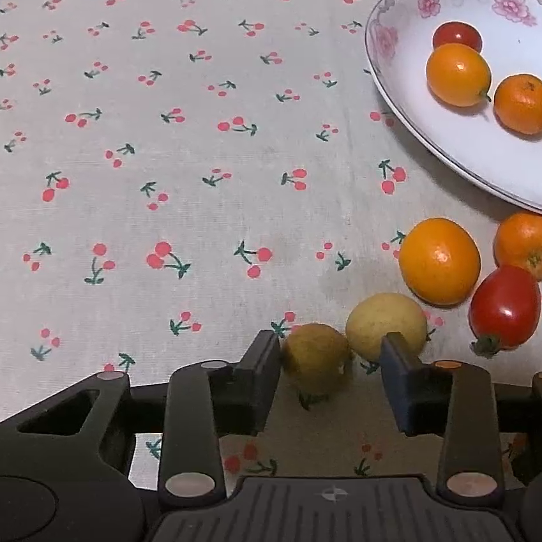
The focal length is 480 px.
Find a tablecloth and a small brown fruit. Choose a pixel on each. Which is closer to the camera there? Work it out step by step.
Tablecloth: pixel (80, 186), depth ≈ 19.9 cm
Small brown fruit: pixel (316, 357), depth ≈ 16.5 cm
Comparison: 16.5 < 19.9
Closer: small brown fruit
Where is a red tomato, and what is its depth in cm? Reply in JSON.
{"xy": [505, 308], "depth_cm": 18.1}
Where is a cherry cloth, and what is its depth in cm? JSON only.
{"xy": [112, 161], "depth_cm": 20.8}
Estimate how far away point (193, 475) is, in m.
0.063
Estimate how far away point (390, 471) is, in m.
0.169
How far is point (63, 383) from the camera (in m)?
0.160
